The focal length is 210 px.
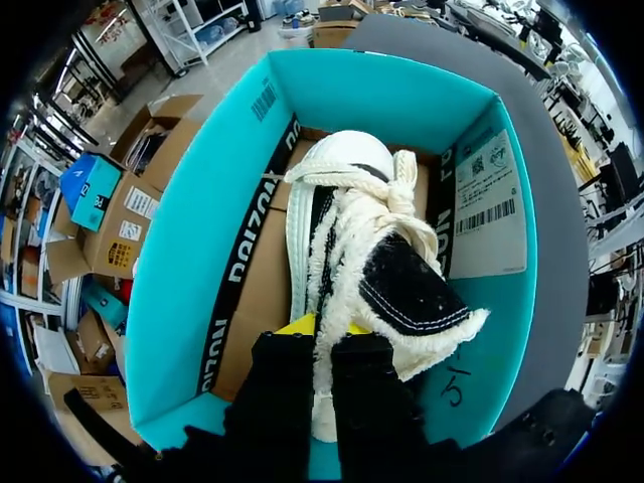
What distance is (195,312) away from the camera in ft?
0.452

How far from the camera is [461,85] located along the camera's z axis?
0.118m

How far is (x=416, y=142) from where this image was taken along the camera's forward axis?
0.217 metres

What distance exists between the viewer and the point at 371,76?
0.481 ft

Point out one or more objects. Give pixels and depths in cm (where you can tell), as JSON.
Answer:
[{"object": "white fleecy shoe", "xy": [342, 201]}, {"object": "open teal cardboard shoebox", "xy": [202, 231], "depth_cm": 13.5}]

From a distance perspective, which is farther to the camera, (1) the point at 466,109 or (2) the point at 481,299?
(1) the point at 466,109

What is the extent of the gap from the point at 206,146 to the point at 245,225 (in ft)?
0.277

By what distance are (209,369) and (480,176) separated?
0.317m

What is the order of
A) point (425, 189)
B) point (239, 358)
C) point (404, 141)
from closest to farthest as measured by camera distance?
point (239, 358)
point (404, 141)
point (425, 189)

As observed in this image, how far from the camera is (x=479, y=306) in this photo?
11.8 cm

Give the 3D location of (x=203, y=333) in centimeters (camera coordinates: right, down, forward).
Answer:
(-10.4, 8.5, 14.9)

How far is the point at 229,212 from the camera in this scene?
16.1cm

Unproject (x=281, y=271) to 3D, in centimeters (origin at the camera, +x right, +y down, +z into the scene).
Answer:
(-4.7, 3.8, 22.7)

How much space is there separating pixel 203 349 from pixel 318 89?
271 millimetres

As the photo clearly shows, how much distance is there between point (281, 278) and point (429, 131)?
0.755ft

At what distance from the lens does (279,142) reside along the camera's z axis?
20.5 cm

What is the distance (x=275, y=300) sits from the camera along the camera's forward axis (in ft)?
0.718
